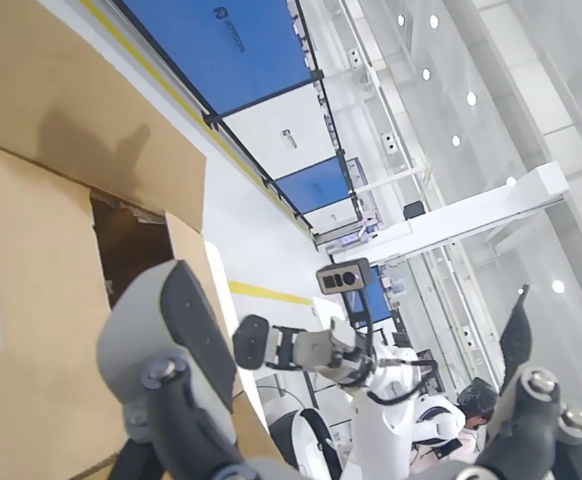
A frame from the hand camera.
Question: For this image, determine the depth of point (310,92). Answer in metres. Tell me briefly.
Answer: The z-distance from the camera to point (310,92) is 3.311 metres.

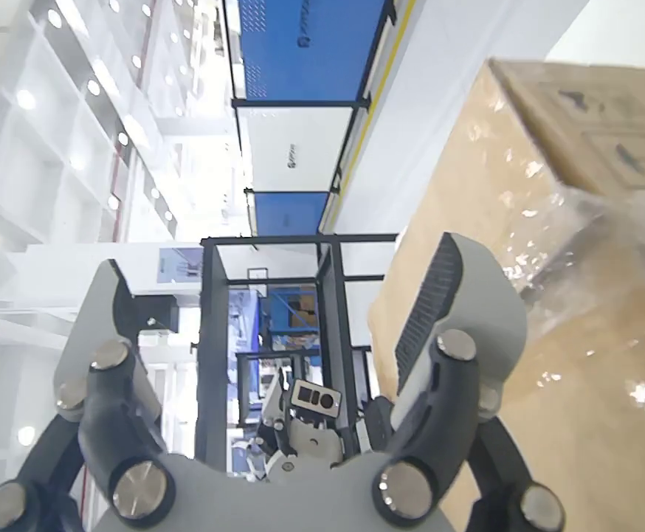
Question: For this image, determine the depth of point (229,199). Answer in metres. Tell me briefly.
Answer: The z-distance from the camera to point (229,199) is 5.713 metres.

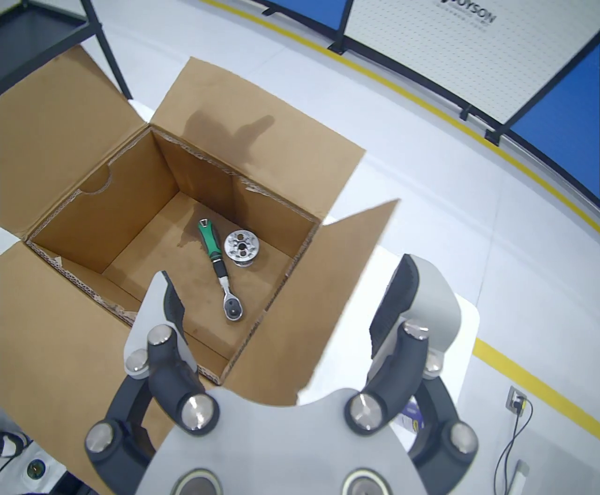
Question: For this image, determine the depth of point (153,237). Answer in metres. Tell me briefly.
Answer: The z-distance from the camera to point (153,237) is 0.419 metres.

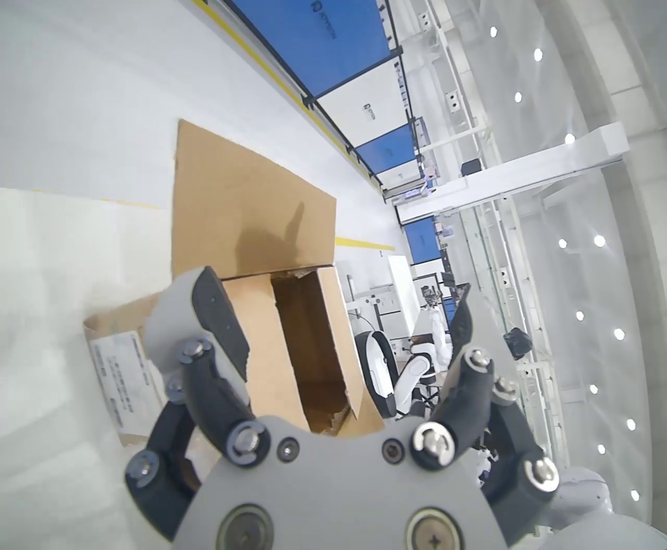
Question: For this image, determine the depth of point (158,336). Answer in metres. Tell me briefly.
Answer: The z-distance from the camera to point (158,336) is 0.077 metres.

